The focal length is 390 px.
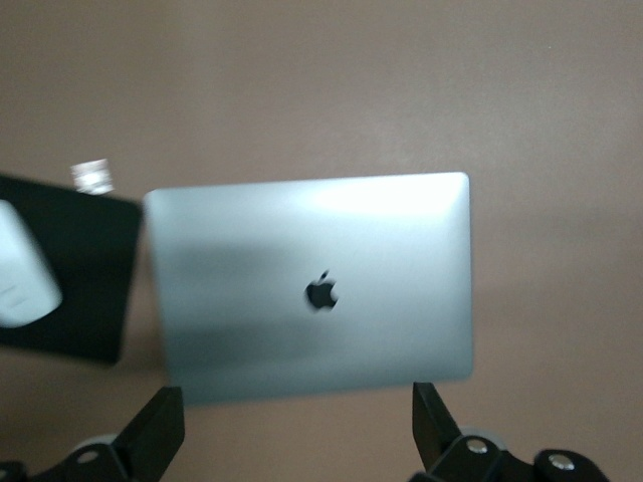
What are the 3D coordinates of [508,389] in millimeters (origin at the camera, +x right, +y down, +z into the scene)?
(196, 153, 412)

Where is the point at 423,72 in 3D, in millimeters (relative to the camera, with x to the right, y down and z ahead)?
(94, -164, 369)

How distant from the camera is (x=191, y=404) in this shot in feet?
1.246

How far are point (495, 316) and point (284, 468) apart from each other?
0.882 feet

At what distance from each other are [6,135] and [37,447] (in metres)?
0.295

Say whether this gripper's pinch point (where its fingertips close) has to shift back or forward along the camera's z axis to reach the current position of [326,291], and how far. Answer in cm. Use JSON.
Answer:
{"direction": "forward", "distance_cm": 21.4}

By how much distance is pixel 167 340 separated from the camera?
0.371 meters

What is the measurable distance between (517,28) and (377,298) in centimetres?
29.5

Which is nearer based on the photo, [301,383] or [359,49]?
[359,49]

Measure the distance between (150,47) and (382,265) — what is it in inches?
11.46

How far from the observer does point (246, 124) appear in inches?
14.14

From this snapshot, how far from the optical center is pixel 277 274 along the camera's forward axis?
37.2cm

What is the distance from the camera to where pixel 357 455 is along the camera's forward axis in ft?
1.329

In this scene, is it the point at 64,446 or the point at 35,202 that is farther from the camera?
the point at 64,446

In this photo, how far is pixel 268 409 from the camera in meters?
0.391

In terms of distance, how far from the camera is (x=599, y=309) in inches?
16.20

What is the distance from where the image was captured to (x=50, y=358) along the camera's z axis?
36.7cm

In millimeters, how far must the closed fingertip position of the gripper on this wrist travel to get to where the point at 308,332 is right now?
218

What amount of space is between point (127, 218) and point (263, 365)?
0.189m

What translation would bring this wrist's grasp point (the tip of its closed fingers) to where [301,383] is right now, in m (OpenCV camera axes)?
(-0.012, 0.075, 0.222)

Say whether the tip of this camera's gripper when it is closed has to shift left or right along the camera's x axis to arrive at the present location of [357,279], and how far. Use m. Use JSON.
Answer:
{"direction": "right", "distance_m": 0.042}

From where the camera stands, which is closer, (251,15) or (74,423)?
(251,15)

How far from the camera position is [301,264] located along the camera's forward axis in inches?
14.68

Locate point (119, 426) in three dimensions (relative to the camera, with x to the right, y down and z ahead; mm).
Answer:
(-202, 178, 380)

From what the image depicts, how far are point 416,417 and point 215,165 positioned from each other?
11.45 inches
